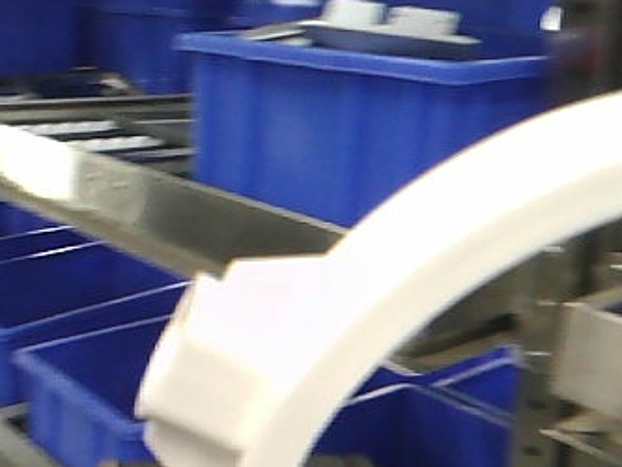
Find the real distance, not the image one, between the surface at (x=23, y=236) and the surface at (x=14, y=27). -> 0.50 m
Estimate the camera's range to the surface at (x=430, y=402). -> 1.41 m
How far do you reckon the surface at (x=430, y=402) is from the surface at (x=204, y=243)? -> 0.62 m
